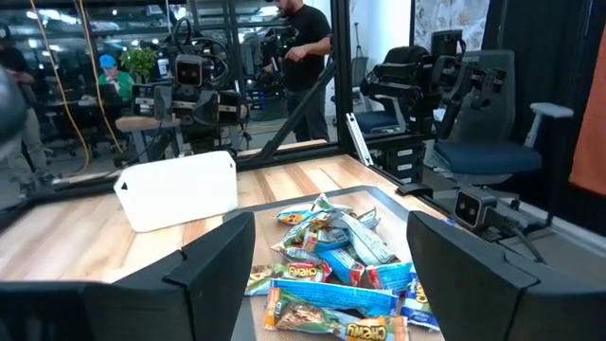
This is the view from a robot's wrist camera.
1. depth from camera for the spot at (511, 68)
Approximately 1659 mm.
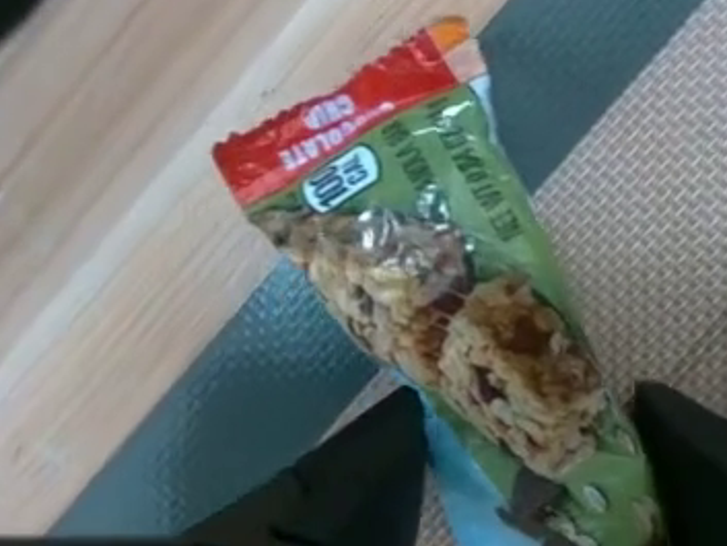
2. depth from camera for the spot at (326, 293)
Approximately 92 mm.
